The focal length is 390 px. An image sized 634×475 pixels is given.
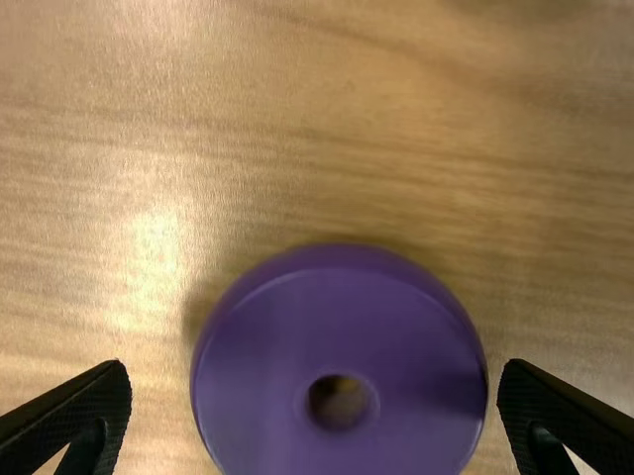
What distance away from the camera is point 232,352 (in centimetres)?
9.3

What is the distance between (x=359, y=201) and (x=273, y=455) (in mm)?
70

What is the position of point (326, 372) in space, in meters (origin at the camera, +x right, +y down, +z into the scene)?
(0.004, 0.032, 0.093)

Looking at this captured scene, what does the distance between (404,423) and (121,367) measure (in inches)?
2.77

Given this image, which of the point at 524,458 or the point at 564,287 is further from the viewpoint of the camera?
the point at 564,287

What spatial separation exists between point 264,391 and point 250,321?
19 millimetres

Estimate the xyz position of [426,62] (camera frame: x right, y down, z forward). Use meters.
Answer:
(0.029, -0.045, 0.096)

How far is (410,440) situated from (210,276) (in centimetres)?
6.8

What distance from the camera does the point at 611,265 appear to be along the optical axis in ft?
0.342

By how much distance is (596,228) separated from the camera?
10.2cm

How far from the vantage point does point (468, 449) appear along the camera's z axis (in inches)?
3.73

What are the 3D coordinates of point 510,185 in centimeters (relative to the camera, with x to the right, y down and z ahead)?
(5.3, -1.4, 10.1)

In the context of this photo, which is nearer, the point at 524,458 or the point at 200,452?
the point at 524,458

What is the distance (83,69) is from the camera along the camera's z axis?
0.101m

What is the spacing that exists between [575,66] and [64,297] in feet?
0.504

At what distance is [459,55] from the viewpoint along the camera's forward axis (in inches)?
3.75

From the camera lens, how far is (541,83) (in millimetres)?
96

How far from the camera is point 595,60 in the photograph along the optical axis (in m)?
0.094

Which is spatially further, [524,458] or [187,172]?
[187,172]

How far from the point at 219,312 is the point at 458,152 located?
0.074 m

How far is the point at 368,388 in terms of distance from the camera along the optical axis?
3.75 inches
